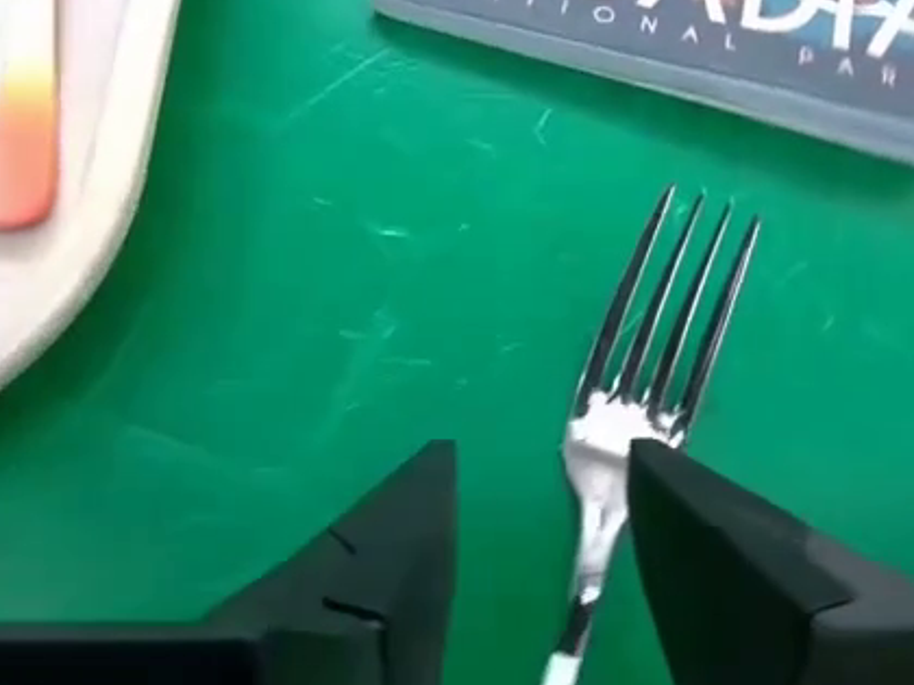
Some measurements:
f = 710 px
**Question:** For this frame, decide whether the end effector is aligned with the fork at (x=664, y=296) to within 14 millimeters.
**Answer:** No

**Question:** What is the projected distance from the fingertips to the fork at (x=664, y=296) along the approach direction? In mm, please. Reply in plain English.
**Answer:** About 65 millimeters along the axis.

